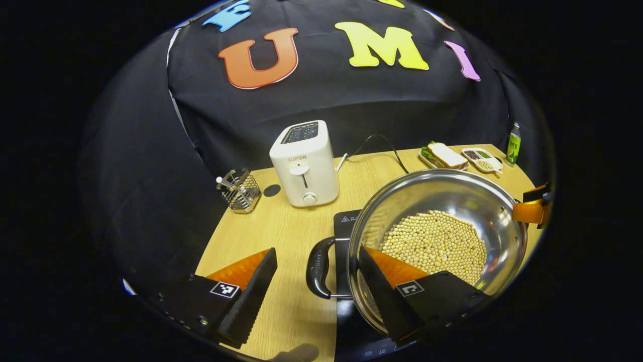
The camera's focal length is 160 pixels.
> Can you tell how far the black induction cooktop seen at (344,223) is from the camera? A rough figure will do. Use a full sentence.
In camera coordinates, the black induction cooktop seen at (344,223) has a depth of 25 cm.
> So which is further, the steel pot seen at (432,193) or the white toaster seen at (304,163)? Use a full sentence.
Ranking the steel pot seen at (432,193) and the white toaster seen at (304,163) by depth, the farther comes out as the white toaster.
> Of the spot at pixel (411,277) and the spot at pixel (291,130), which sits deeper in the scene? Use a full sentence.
Ranking the spot at pixel (411,277) and the spot at pixel (291,130) by depth, the farther comes out as the spot at pixel (291,130).
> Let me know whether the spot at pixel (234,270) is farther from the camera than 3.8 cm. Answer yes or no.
yes
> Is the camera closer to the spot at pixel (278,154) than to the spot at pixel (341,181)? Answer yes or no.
yes
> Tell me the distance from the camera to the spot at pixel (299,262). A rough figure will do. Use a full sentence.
Judging by eye, the spot at pixel (299,262) is 25 cm from the camera.
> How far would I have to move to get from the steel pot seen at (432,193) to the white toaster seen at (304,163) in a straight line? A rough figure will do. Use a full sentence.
The 3D distance between the steel pot seen at (432,193) and the white toaster seen at (304,163) comes to 23 cm.
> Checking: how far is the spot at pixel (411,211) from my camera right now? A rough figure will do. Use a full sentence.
Seen from the camera, the spot at pixel (411,211) lies at a depth of 22 cm.
